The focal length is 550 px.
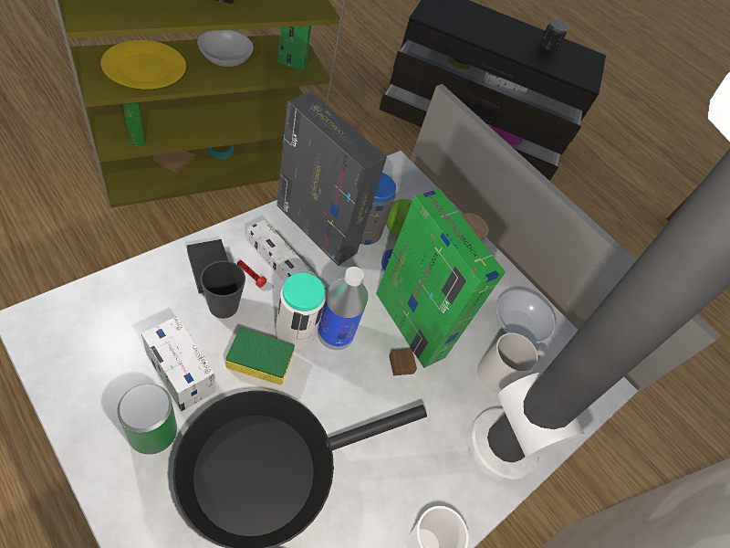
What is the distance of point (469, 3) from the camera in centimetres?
231.0

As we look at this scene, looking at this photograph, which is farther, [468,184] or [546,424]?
[468,184]

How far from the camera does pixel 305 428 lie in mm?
905

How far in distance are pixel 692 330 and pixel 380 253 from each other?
620mm

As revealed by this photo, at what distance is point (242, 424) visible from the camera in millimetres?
904

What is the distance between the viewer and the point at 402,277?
997 mm

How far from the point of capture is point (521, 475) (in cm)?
91.8

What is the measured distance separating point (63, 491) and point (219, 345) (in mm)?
726

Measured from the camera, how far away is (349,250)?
1123mm

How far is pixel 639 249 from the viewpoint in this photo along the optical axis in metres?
2.267

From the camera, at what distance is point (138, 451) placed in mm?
844

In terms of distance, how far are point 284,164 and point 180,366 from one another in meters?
0.448

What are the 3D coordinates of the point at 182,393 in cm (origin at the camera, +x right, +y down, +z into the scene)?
(-28.4, 18.5, 84.8)

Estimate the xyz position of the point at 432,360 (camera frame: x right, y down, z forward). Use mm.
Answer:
(128, 162, 1024)

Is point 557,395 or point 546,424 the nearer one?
point 557,395

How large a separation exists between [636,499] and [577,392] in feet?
2.452

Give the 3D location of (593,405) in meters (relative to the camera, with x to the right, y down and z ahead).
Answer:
(0.446, 0.257, 1.065)

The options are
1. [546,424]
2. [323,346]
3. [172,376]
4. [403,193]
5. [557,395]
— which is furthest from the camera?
[403,193]

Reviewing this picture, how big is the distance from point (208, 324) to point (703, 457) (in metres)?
1.649

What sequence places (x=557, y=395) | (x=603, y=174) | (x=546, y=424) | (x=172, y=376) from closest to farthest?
(x=557, y=395)
(x=546, y=424)
(x=172, y=376)
(x=603, y=174)

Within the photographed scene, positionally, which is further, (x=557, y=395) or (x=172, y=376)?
(x=172, y=376)

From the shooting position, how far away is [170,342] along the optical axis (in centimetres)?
88.3

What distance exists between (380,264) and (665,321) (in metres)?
0.697
